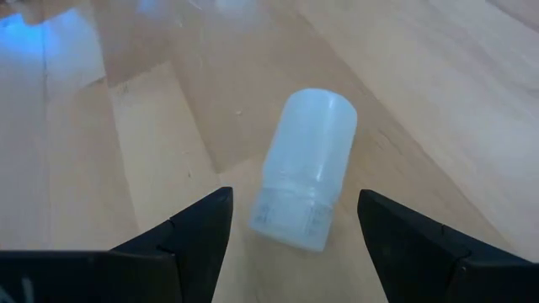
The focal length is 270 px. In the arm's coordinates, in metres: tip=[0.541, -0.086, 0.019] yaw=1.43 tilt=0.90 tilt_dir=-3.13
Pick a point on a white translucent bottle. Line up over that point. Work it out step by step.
White translucent bottle: at (306, 163)
Going straight down, the gripper lands at: (297, 201)
Offset right in the picture ≈ 0.004 m
Offset up in the picture ≈ 0.012 m
Picture right, in the arm's axes = (cos(yaw), sin(yaw)) = (cos(1.43), sin(1.43)) = (0.140, 0.990)
Picture up, in the arm's axes = (-sin(yaw), cos(yaw)) = (-0.990, 0.140)
Move = offset right * picture right + offset up * picture up = 0.004 * (0.140, 0.990) + 0.012 * (-0.990, 0.140) = (-0.011, 0.006) m
Target = tip + move = (0.541, -0.086) + (-0.011, 0.006) = (0.530, -0.080) m
Distance to move = sqrt((-0.011)^2 + 0.006^2) = 0.013 m
Lined up before the move (within 0.02 m)? 0.013 < 0.02, so yes
